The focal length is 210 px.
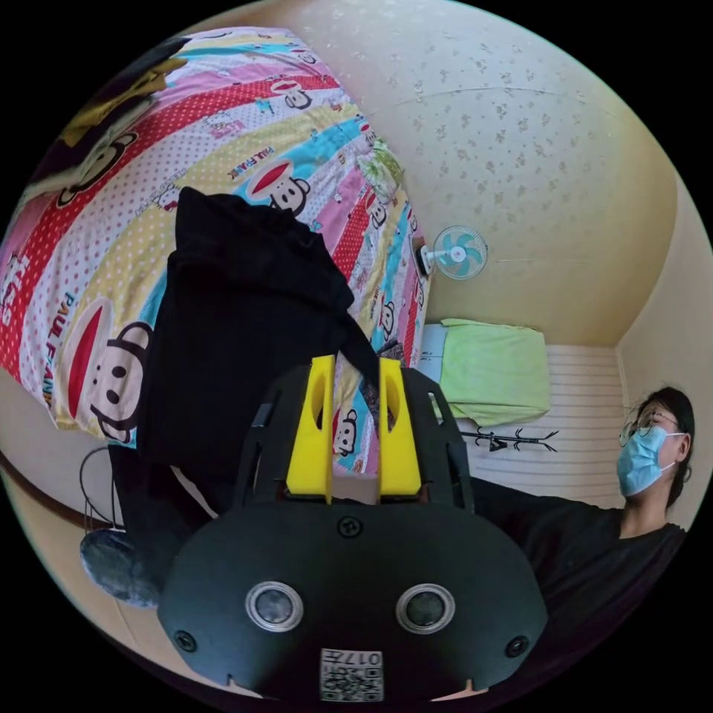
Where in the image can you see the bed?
(111, 245)

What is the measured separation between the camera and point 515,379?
1688 mm

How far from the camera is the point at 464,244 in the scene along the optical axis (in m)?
1.081

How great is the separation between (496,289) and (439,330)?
748 millimetres

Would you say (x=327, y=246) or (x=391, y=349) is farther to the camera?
(x=391, y=349)

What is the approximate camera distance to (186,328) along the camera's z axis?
0.271m

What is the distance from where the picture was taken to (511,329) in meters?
1.850

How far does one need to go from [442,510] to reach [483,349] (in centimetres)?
220.5

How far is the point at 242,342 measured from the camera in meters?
0.367

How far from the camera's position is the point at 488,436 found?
177.3 centimetres

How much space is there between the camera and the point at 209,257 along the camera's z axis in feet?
0.835

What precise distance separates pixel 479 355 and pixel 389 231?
152.3 centimetres

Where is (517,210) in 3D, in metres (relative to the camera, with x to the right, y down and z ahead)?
(1.018, -0.988, 0.889)

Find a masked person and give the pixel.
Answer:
(653, 460)

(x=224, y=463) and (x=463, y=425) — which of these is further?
(x=463, y=425)

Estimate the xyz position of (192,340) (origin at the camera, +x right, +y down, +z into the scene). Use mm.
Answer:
(-278, -39, 282)

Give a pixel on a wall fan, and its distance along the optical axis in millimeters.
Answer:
(459,252), 1119 millimeters

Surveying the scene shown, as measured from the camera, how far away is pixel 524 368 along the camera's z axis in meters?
1.685

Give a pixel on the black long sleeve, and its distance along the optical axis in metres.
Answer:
[238, 334], 0.357 metres

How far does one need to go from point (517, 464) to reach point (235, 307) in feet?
8.284

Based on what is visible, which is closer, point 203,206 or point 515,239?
point 203,206

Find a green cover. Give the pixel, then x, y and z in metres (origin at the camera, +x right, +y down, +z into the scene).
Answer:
(494, 368), at (1.309, 0.040, 1.786)
